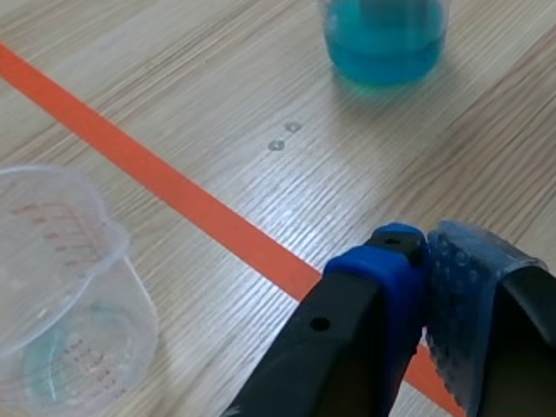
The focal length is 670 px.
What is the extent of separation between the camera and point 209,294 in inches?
13.87

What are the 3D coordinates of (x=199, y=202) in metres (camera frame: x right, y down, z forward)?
(-0.044, -0.003, 0.391)

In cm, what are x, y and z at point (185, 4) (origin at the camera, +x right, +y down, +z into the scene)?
(-6.7, -15.2, 51.1)

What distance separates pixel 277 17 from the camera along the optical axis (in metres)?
0.489

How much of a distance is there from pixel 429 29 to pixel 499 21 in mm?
95

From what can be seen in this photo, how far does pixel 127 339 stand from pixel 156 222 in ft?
0.322

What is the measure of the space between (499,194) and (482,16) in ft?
0.540

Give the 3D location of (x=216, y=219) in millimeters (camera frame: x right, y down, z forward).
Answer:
(-34, 6, 382)

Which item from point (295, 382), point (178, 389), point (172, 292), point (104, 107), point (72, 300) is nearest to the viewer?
point (295, 382)

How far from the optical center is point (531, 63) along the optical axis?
42.9 cm

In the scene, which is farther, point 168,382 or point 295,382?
point 168,382

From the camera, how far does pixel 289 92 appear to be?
43.9cm

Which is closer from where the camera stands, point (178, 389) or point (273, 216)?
point (178, 389)

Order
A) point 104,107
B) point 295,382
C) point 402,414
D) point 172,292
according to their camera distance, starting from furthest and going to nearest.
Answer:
point 104,107
point 172,292
point 402,414
point 295,382

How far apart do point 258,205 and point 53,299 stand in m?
0.117

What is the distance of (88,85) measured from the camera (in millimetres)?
466

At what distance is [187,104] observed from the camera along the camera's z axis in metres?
0.443

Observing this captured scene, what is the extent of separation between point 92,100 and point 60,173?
177mm

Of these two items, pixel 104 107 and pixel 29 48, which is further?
pixel 29 48

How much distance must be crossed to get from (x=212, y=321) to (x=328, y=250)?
71 millimetres

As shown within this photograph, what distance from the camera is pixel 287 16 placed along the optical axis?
49.0 centimetres

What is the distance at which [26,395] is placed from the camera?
0.281m

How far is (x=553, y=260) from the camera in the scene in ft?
1.098
